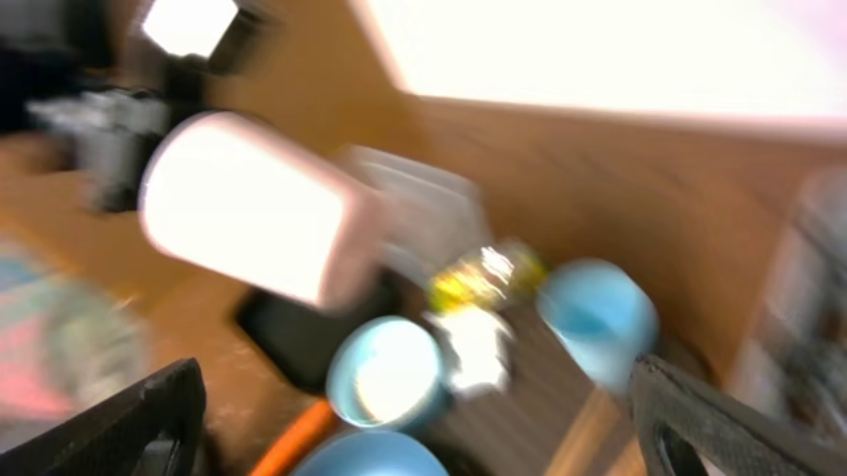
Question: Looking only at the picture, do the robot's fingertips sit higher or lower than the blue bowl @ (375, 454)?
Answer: Higher.

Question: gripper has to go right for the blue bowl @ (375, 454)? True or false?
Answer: False

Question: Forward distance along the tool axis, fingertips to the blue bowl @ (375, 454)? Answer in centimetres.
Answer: About 20.7 cm.

